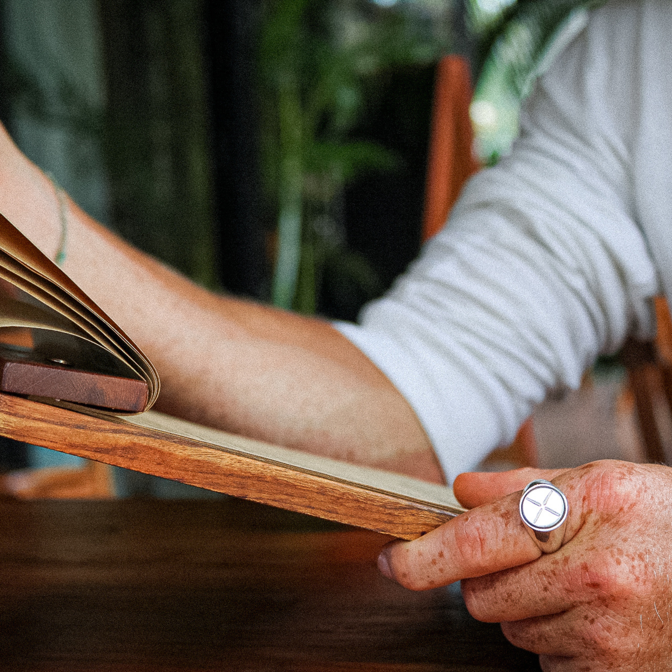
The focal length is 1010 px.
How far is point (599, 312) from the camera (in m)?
0.733
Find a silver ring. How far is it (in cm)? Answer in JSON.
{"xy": [544, 514], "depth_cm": 39.4}
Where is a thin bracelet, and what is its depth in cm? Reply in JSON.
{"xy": [63, 220], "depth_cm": 53.5}
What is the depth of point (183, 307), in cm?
59.0
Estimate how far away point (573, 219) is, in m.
0.721
